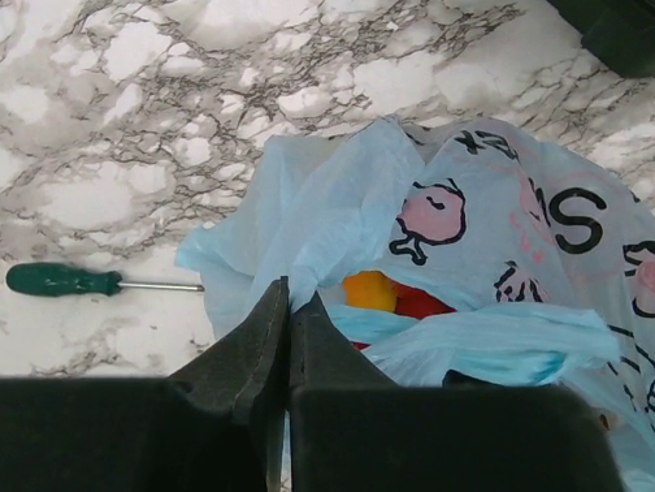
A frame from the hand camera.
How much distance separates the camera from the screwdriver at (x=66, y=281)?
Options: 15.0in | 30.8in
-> 15.0in
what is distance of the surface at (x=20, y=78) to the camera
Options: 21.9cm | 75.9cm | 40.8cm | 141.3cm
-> 40.8cm
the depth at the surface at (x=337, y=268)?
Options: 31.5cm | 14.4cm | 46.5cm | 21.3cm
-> 14.4cm
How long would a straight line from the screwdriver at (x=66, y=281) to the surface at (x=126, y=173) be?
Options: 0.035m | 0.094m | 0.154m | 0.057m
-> 0.094m
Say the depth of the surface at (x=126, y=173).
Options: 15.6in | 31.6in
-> 15.6in
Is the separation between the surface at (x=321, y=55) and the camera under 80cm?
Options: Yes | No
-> Yes
